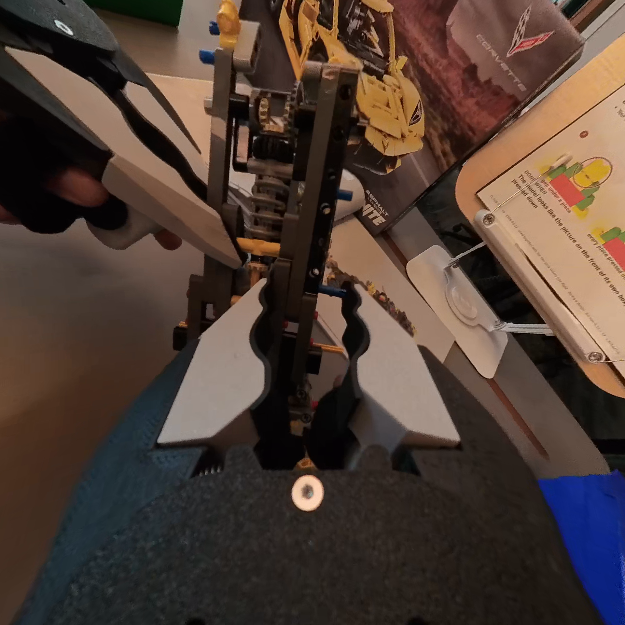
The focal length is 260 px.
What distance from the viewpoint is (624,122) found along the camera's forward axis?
259mm

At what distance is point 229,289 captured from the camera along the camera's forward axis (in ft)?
0.473

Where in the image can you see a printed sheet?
(558,237)

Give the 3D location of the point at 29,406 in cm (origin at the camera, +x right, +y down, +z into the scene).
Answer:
(-17.0, 5.6, 15.7)

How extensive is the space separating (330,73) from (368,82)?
0.295 meters

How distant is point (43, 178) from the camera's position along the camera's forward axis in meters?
0.106

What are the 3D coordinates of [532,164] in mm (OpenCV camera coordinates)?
(246, -165, 293)

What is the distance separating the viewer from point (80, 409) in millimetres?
168

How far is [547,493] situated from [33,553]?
0.455 m

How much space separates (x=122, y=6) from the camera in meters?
0.335

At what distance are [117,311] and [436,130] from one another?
37.9 cm

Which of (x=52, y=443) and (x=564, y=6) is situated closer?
(x=52, y=443)

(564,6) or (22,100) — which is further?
(564,6)

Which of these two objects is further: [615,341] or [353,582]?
[615,341]

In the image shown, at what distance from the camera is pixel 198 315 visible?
0.150 meters

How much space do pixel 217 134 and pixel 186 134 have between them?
0.046 m

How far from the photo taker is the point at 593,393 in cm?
229.7

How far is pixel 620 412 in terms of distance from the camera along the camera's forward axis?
2395 millimetres
